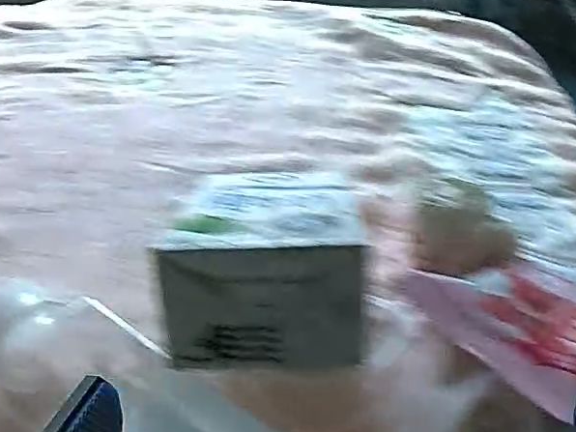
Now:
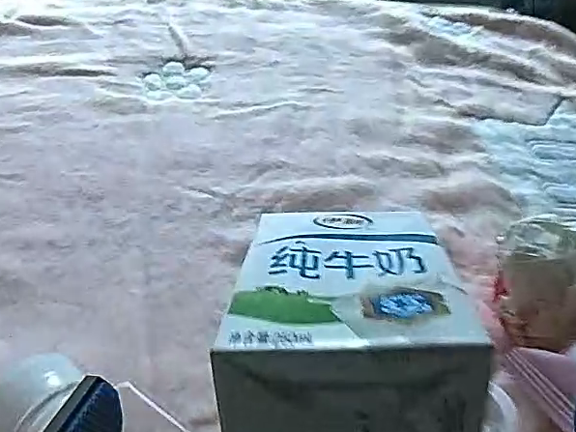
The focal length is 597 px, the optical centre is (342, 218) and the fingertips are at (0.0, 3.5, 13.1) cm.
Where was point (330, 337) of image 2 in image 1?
[244, 241]
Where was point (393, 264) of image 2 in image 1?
[304, 200]
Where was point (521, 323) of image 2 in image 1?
[431, 265]
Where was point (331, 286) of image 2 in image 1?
[253, 215]
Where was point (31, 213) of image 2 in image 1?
[14, 185]
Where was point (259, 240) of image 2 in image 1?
[200, 189]
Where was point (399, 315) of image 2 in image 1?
[301, 229]
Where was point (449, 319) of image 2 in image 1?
[340, 230]
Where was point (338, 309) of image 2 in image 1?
[255, 227]
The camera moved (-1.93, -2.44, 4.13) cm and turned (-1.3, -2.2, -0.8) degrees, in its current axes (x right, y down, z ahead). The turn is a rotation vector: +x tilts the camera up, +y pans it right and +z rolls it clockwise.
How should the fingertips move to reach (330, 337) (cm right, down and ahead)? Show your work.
Match in image 1: (244, 241)
Lens distortion: small
Corrected for the turn = (244, 241) rotated by (1.3, 2.2, 0.8) degrees = (267, 226)
Shift in y = 226 - 337 = -111 px
Pixels from centre = 226 - 218 = 8 px
Depth = (focal length * move down - pixels from centre * move ahead) / shift = (597 * (-2.44) - 8 * 4.13) / (-111) = (-1456.68 - 33.04) / (-111) = -1489.72 / (-111) = 13.4 cm
Right of the camera = (x - centre x) * depth / focal length = (330 - 342) * 13.4 / 597 = -0.3 cm
Down from the camera = (y - centre y) * depth / focal length = (337 - 218) * 13.4 / 597 = 2.7 cm
Offset = (right, down, depth) - fingertips = (-0.3, 2.7, 13.4) - (0.0, 3.5, 13.1) = (-0.3, -0.8, 0.3) cm
Between the fingers? maybe
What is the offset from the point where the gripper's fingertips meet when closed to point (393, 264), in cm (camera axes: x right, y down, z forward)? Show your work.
Match in image 1: (304, 200)
Lens distortion: small
Corrected for the turn = (304, 200) rotated by (1.3, 2.2, 0.8) degrees = (327, 186)
Shift in y = 186 - 264 = -78 px
Pixels from centre = 186 - 218 = -32 px
Depth = (focal length * move down - pixels from centre * move ahead) / shift = (597 * (-2.44) - (-32) * 4.13) / (-78) = (-1456.68 - (-132.16)) / (-78) = -1324.52 / (-78) = 17.0 cm
Right of the camera = (x - centre x) * depth / focal length = (393 - 342) * 17.0 / 597 = 1.5 cm
Down from the camera = (y - centre y) * depth / focal length = (264 - 218) * 17.0 / 597 = 1.3 cm
Offset = (right, down, depth) - fingertips = (1.5, 1.3, 17.0) - (0.0, 3.5, 13.1) = (1.5, -2.2, 3.9) cm
Between the fingers? no
